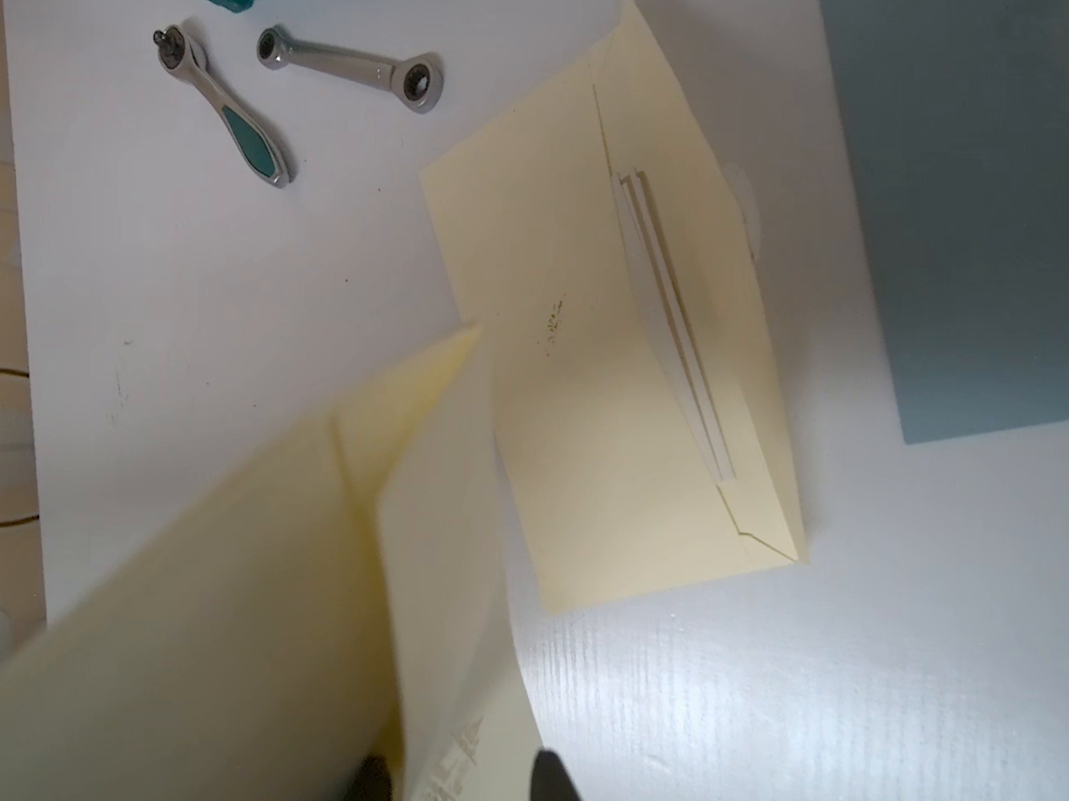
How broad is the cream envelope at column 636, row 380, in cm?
11.7
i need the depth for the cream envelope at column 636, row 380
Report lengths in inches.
9.7
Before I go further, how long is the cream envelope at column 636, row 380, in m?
0.219
